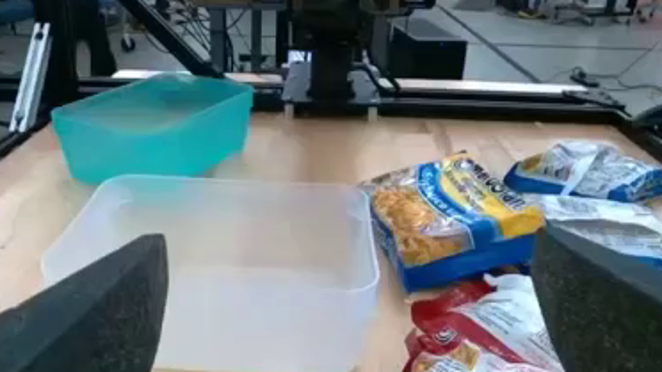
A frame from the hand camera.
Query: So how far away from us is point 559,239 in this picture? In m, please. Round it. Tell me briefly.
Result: Approximately 0.10 metres.
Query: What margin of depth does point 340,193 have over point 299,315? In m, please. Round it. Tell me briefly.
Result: Approximately 0.11 metres.
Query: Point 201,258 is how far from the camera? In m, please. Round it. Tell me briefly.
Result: 0.45 metres or so.
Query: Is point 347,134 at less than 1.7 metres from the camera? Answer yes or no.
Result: Yes
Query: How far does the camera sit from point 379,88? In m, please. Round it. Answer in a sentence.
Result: Its depth is about 0.82 metres.
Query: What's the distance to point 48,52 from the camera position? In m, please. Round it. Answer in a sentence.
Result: Its depth is about 0.70 metres.
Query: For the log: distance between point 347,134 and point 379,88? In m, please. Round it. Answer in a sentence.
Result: I get 0.13 metres.
